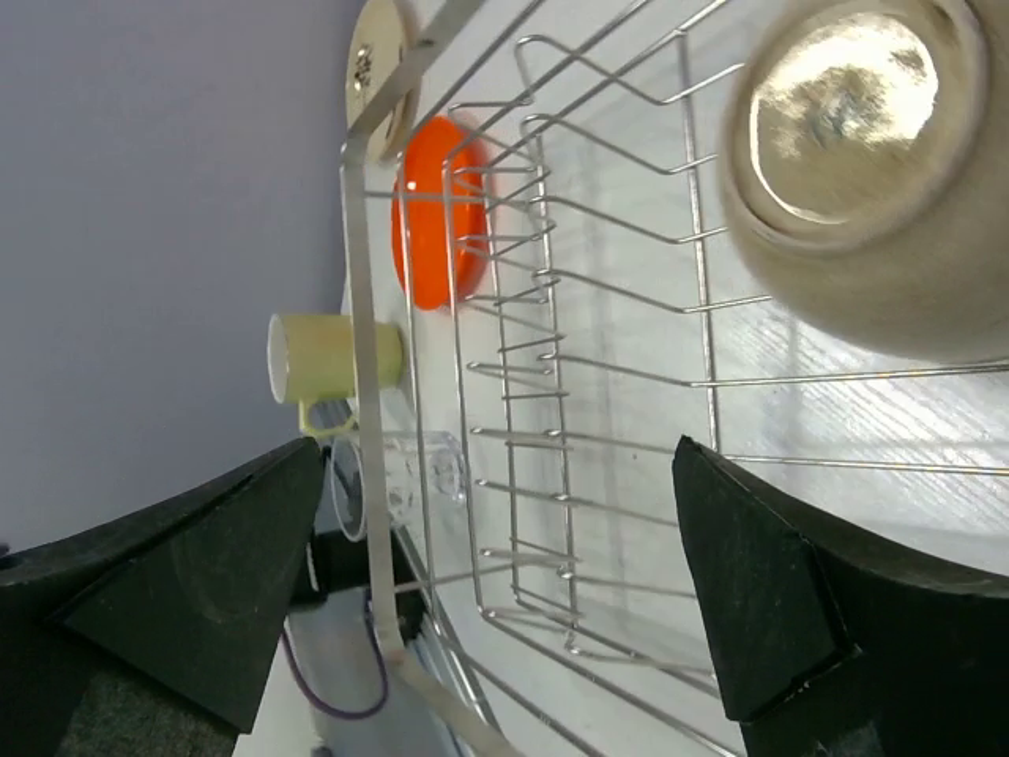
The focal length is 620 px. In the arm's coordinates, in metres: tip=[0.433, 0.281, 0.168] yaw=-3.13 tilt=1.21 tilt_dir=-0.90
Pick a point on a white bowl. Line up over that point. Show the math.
White bowl: at (863, 169)
Going straight down, the gripper lands at: (850, 415)
Error right in the picture ~ 0.052 m
Error up in the picture ~ 0.064 m
Picture right, in the arm's axes = (cos(yaw), sin(yaw)) = (cos(-3.13), sin(-3.13)) = (-1.000, -0.012)
Picture up, in the arm's axes = (-sin(yaw), cos(yaw)) = (0.012, -1.000)
Move = error right * picture right + error up * picture up = 0.052 * (-1.000, -0.012) + 0.064 * (0.012, -1.000) = (-0.051, -0.065) m
New position = tip + move = (0.433, 0.281) + (-0.051, -0.065) = (0.382, 0.216) m
Length of the move = sqrt((-0.051)**2 + (-0.065)**2) = 0.083 m
Already lined up (within 0.02 m)? 0.083 >= 0.02, so no
